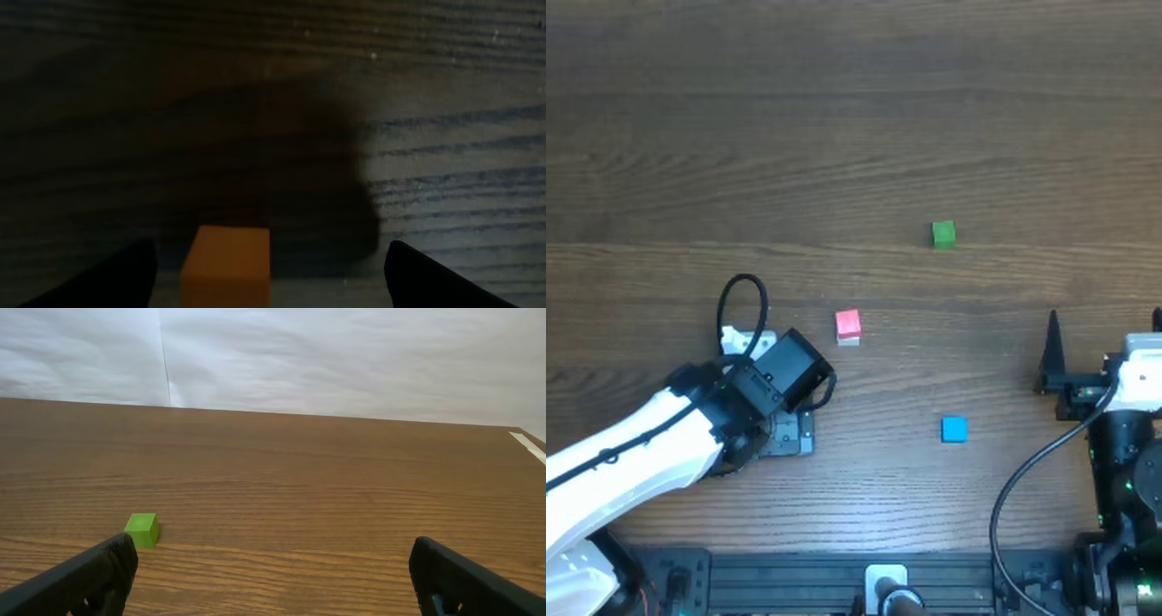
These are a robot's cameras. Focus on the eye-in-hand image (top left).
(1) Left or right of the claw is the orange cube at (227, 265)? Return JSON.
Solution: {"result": "left"}
